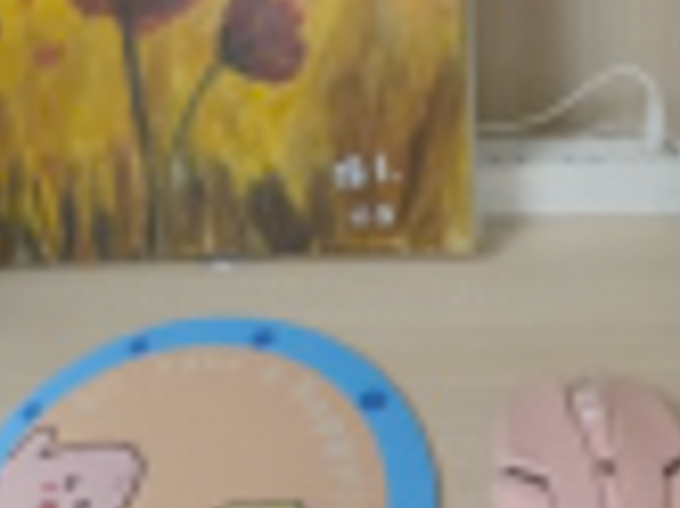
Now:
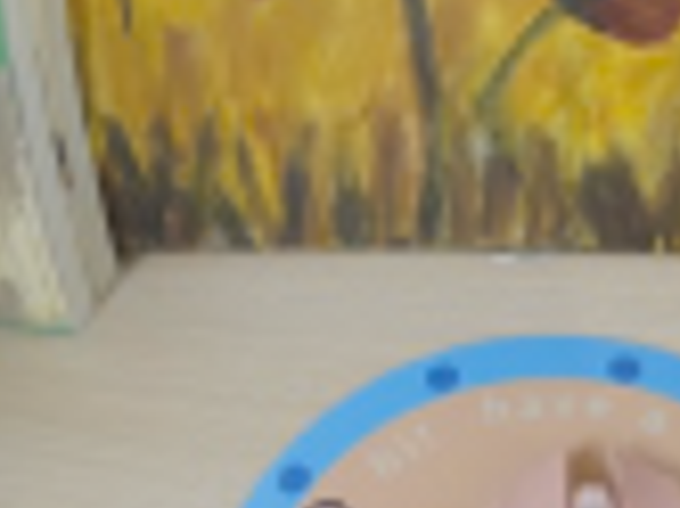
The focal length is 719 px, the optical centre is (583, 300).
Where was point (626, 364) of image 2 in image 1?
[265, 335]
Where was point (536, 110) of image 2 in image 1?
[212, 142]
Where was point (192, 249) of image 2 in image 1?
[9, 266]
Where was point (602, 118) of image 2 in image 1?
[257, 144]
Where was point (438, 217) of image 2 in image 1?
[156, 231]
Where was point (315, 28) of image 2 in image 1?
[76, 90]
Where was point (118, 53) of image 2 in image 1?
out of view
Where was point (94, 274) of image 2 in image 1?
out of view
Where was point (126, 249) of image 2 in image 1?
out of view
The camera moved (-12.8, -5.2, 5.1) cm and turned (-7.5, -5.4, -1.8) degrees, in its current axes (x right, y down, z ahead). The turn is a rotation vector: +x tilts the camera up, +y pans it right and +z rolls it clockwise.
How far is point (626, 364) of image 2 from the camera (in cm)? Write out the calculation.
Same point in image 1: (265, 335)
Lens distortion: too large to triangulate
Depth ~ 26.0 cm
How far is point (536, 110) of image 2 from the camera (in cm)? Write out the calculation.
Same point in image 1: (212, 142)
Lens distortion: too large to triangulate
Depth ~ 25.8 cm
